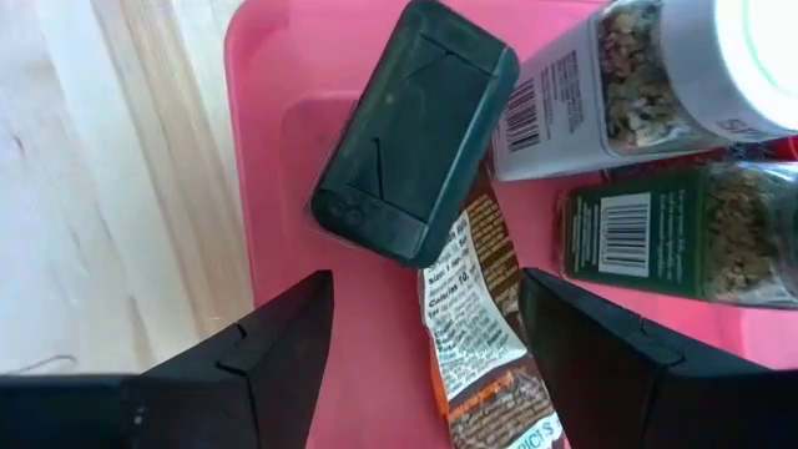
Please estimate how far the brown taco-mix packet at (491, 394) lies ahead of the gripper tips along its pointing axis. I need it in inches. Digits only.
1.0
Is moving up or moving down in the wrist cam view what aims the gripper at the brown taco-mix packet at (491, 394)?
down
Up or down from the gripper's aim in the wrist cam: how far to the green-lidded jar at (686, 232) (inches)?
0.4 up
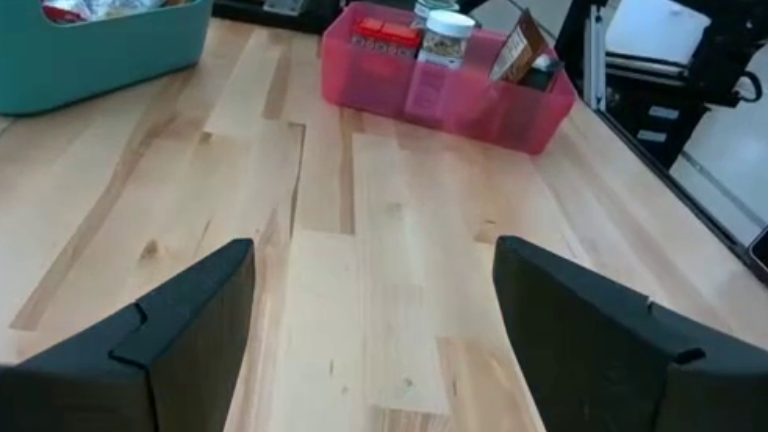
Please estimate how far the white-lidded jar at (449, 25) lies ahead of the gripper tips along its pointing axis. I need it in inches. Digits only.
15.4
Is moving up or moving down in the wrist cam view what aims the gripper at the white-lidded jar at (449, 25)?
up
